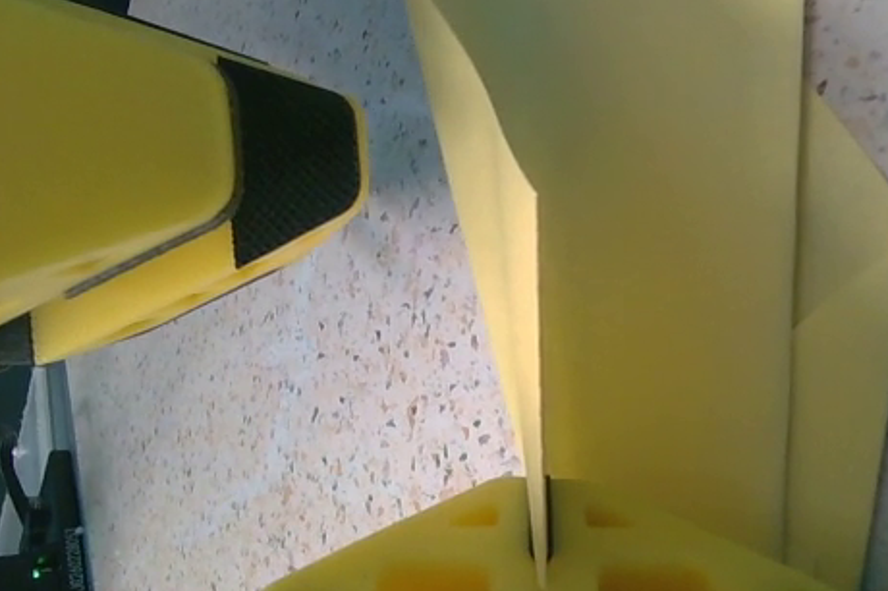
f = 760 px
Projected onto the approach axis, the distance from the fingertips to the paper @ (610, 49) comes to 45 millimetres.
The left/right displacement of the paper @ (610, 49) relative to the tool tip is 10 millimetres right.
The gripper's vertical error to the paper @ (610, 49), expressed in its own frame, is 48 millimetres up.
